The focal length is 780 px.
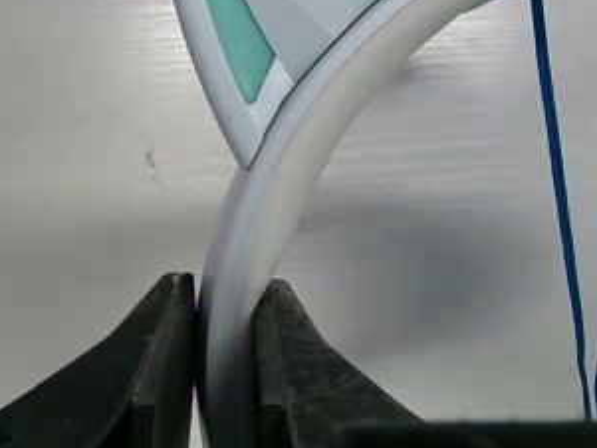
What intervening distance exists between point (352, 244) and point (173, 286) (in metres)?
0.150

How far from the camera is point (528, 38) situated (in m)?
0.299

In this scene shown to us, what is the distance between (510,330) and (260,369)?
0.694 ft

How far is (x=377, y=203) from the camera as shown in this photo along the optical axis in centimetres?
28.3

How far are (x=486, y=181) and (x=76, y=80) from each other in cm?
15.3

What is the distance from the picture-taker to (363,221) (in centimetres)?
28.1

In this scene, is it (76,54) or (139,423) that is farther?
(76,54)

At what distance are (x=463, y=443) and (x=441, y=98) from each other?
26.6cm

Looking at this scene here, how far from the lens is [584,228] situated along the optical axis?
0.301 m

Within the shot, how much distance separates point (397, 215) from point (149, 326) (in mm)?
181

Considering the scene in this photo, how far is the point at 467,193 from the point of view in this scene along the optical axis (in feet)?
0.954

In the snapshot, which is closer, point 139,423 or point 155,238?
point 139,423

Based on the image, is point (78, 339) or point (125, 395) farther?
point (78, 339)

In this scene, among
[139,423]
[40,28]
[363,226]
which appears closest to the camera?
[139,423]

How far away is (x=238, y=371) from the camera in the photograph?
123 mm

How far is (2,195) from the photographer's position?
0.253m

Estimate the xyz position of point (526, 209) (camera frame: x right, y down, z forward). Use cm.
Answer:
(8.5, -0.6, 29.6)

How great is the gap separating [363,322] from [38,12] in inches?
6.14

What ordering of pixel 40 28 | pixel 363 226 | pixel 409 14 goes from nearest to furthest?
pixel 409 14
pixel 40 28
pixel 363 226

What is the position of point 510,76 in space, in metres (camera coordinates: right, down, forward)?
(0.080, -0.056, 0.297)

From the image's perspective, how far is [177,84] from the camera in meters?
0.267

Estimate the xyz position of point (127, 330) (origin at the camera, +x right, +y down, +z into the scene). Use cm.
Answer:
(-2.5, 1.5, 11.2)

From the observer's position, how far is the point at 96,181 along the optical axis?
0.260 m
